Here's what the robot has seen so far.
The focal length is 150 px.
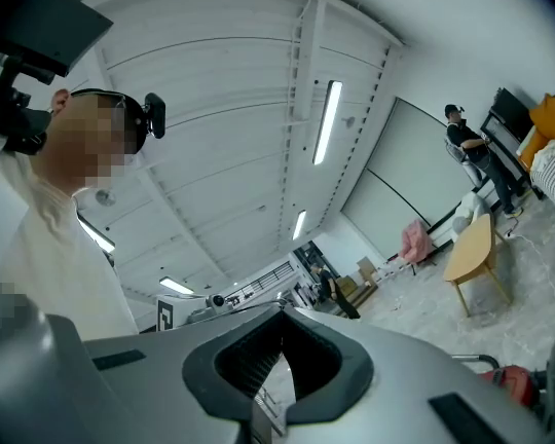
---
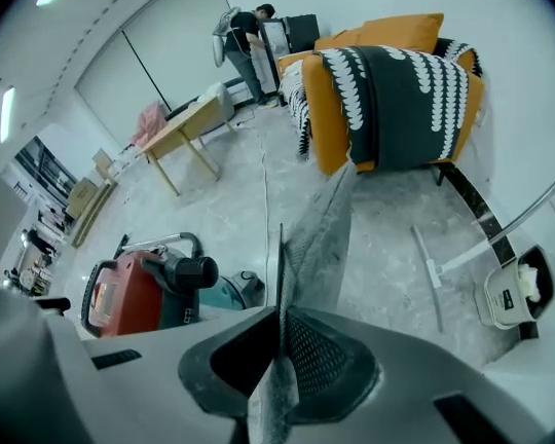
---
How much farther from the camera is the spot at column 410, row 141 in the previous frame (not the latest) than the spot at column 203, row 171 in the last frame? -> 1.05m
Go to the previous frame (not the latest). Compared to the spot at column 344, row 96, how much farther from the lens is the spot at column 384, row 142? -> 0.79m
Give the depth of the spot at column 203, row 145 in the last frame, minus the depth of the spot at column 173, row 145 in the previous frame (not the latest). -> 0.30m
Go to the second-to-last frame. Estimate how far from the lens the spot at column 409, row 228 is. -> 2.91m
